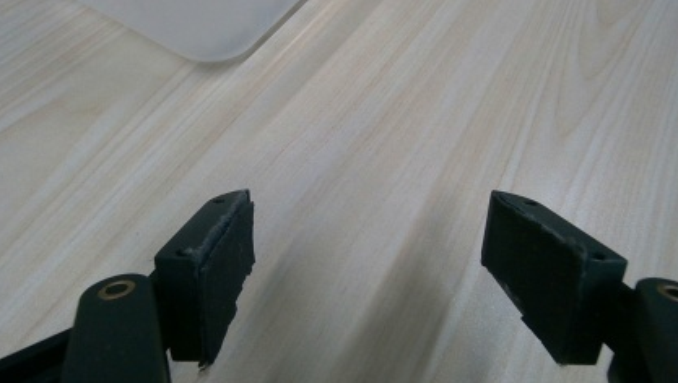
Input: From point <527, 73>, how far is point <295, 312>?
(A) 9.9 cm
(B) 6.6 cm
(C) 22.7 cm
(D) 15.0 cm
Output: D
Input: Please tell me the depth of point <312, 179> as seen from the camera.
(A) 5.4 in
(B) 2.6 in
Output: A
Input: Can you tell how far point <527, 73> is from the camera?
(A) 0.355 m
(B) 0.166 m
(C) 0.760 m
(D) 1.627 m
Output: B
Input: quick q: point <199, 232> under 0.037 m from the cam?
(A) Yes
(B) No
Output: B
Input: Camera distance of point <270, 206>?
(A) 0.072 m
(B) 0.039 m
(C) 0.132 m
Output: C
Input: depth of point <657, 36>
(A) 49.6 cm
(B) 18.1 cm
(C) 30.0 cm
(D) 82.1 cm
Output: B
